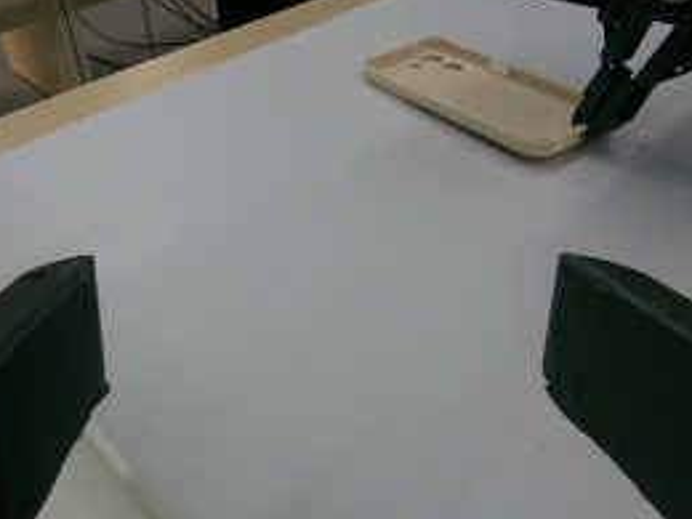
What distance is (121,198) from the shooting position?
0.322 metres

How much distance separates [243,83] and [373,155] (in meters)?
0.142

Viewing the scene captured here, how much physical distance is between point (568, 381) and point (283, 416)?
14.0 cm

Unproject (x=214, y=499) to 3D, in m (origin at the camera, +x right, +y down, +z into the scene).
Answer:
(-0.045, 0.081, 0.194)

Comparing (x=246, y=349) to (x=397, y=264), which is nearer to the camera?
(x=246, y=349)

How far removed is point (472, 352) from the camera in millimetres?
250

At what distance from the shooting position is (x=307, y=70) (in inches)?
18.09

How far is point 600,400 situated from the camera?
0.092 metres

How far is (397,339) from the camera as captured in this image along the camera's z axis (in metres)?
0.253

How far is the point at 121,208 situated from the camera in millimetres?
315

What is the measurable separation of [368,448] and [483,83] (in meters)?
0.315

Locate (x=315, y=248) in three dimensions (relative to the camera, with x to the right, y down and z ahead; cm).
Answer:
(-1.6, -0.6, 29.5)

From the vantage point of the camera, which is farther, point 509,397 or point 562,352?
point 509,397

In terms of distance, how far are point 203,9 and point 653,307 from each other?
2.083 metres

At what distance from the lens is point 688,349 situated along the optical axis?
0.251 feet

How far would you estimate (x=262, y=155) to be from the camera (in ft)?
1.186

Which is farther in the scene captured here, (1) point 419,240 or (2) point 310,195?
(2) point 310,195

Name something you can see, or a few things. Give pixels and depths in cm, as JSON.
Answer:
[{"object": "beige phone case", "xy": [480, 91], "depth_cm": 42.8}]
